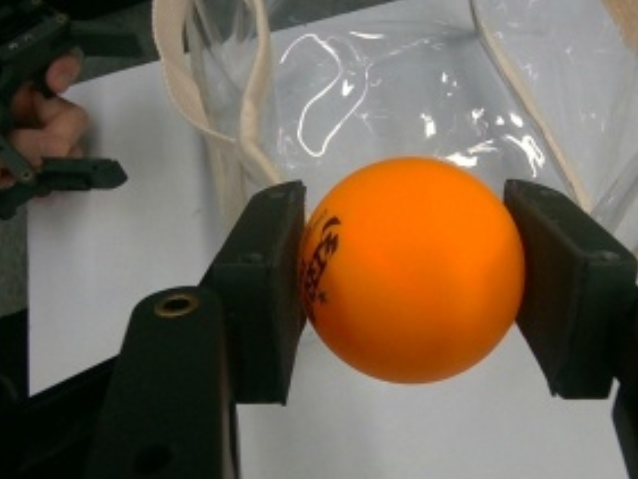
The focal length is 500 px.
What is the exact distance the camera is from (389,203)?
8.8 cm

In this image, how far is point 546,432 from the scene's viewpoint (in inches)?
11.39

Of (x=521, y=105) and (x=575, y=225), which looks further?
(x=521, y=105)

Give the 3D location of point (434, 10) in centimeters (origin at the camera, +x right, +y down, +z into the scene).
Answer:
(9.9, -19.6, 40.8)

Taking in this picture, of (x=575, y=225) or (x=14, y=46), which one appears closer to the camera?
(x=575, y=225)

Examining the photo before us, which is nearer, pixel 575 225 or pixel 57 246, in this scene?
pixel 575 225

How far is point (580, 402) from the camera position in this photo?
0.291 meters

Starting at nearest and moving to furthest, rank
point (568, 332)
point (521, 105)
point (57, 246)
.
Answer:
1. point (568, 332)
2. point (521, 105)
3. point (57, 246)

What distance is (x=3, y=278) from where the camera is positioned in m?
1.246

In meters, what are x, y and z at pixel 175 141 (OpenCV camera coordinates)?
(-0.113, -0.078, 0.406)

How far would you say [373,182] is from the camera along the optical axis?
0.304ft

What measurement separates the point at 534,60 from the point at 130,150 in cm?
33.1

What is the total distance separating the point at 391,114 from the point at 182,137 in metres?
0.168

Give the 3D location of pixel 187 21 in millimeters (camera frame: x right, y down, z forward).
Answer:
(-65, -109, 253)

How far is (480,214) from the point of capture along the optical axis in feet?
0.285

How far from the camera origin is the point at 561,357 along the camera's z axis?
78mm

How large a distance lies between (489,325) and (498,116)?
31.9cm

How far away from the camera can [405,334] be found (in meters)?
0.083

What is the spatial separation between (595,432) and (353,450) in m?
0.148

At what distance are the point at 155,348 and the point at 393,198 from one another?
4.6 centimetres

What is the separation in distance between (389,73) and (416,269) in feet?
1.131

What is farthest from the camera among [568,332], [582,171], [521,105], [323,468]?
[521,105]

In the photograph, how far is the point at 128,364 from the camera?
64mm
